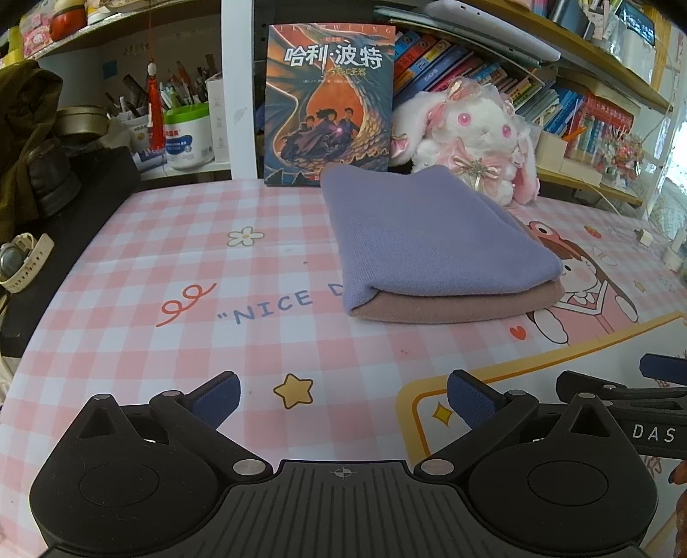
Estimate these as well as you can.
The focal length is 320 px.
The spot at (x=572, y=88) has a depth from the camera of 458 millimeters.
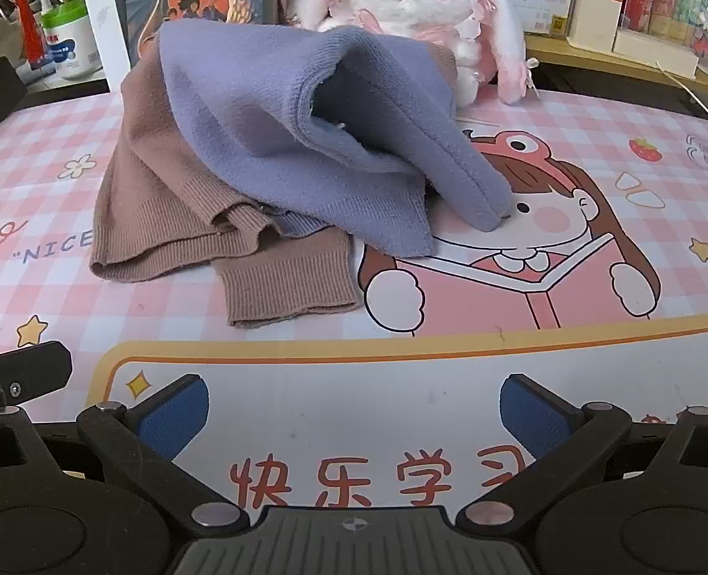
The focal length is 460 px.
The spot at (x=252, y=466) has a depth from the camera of 199 millimeters.
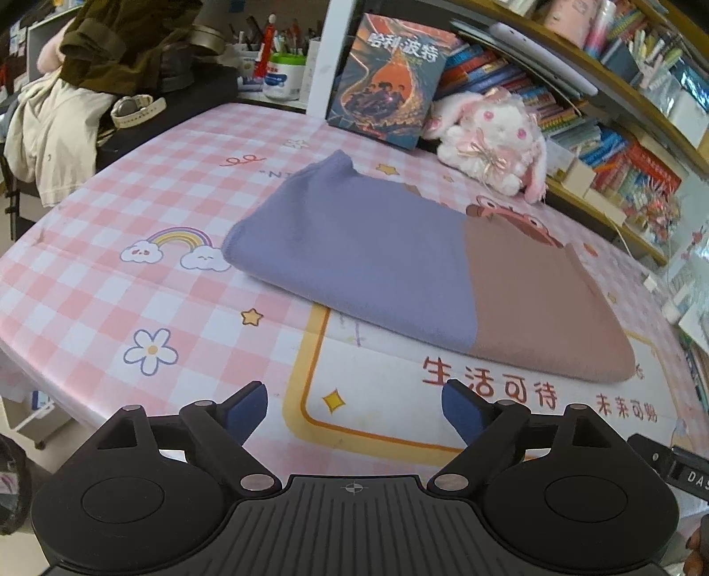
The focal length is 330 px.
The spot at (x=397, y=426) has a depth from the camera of 200 millimeters.
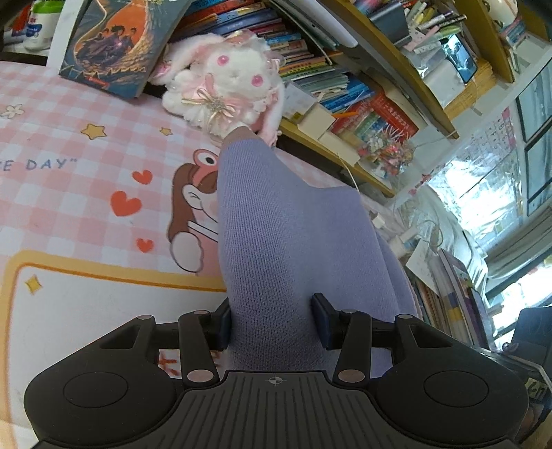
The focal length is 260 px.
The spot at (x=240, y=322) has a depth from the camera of 119 millimeters.
